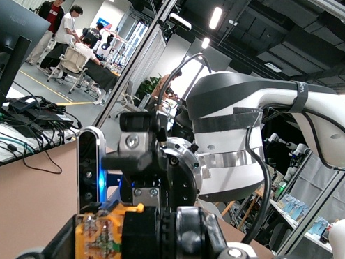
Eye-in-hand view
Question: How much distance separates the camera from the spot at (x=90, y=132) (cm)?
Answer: 16.8 cm

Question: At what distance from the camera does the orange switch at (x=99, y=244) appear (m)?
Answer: 0.131 m

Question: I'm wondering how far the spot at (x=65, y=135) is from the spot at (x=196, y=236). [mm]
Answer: 1247 mm

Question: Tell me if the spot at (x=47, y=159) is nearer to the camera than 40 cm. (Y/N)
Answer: N

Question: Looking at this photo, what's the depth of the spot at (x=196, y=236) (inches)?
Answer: 5.3 in

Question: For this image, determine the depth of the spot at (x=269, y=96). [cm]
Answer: 41.6 cm

